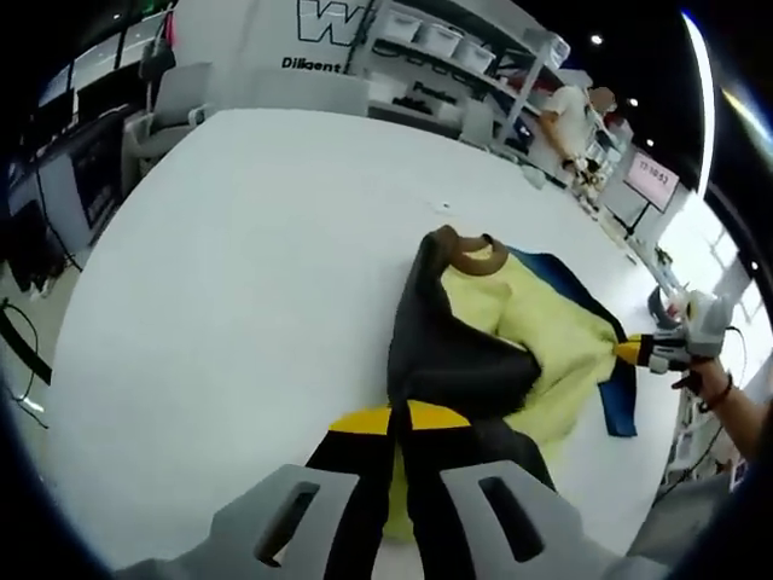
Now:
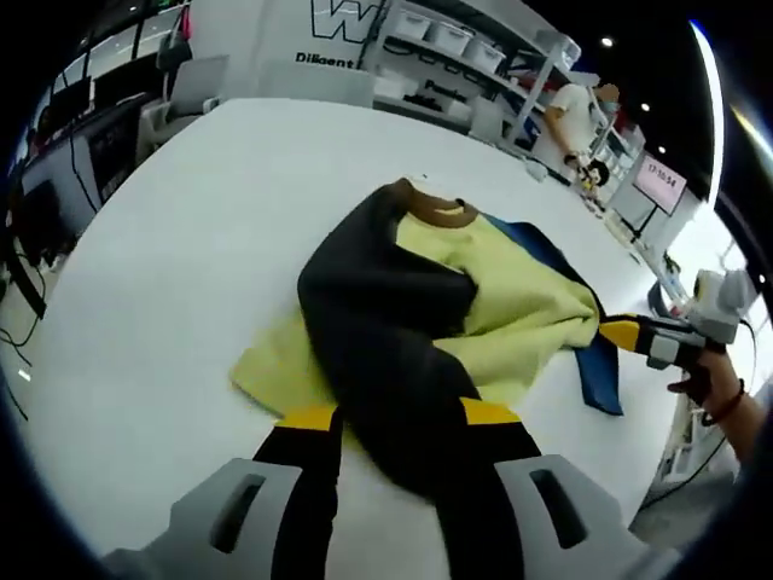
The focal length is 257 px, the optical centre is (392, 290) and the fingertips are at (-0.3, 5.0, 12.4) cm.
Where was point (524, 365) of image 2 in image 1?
[565, 421]
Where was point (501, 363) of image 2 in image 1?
[550, 423]
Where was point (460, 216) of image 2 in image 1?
[493, 259]
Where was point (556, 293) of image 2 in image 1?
[583, 332]
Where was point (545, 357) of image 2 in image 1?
[578, 405]
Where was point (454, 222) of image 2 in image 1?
[489, 268]
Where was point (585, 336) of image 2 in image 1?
[606, 369]
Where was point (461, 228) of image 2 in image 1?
[496, 274]
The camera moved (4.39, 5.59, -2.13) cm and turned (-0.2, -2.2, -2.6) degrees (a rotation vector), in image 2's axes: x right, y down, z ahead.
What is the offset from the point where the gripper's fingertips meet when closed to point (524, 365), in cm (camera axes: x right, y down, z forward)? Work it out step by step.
Same point in image 1: (565, 421)
Lens distortion: too large to triangulate
Depth ~ 16.7 cm
Right of the camera ~ 9.8 cm
Down from the camera ~ 5.6 cm
Offset = (right, down, depth) - fingertips = (9.8, 5.6, 16.7) - (-0.3, 5.0, 12.4) = (10.1, 0.6, 4.3) cm
Between the fingers? no
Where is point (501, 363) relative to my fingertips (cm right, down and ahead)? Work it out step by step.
Same point in image 1: (550, 423)
Lens distortion: too large to triangulate
Depth ~ 16.1 cm
Right of the camera ~ 7.6 cm
Down from the camera ~ 5.0 cm
Offset = (right, down, depth) - fingertips = (7.6, 5.0, 16.1) - (-0.3, 5.0, 12.4) = (7.9, 0.0, 3.7) cm
Between the fingers? no
